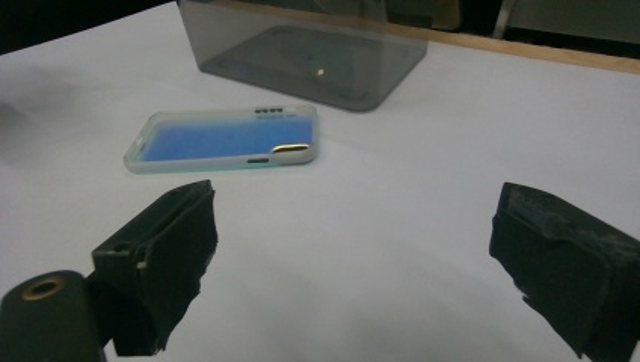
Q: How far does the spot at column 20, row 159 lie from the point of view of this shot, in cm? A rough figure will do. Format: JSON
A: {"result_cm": 27}
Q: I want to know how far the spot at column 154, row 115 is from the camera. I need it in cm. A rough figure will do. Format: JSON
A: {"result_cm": 30}
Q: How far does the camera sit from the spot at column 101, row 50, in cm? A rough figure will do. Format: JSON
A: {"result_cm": 45}
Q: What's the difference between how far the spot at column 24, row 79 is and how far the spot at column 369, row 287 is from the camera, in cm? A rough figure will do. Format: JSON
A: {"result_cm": 22}
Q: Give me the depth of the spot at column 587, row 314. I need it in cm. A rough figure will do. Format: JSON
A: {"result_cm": 6}
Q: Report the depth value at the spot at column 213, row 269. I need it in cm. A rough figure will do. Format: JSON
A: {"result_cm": 18}
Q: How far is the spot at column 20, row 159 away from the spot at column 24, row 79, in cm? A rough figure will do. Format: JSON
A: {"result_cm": 19}
